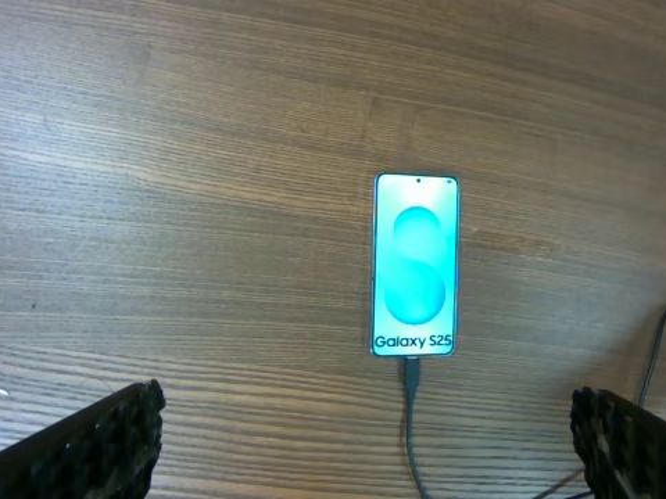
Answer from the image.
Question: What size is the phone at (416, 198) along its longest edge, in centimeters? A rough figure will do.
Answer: 14 centimeters

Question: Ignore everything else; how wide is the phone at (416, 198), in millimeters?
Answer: 70 millimeters

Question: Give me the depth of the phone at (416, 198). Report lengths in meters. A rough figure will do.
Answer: 0.36 meters

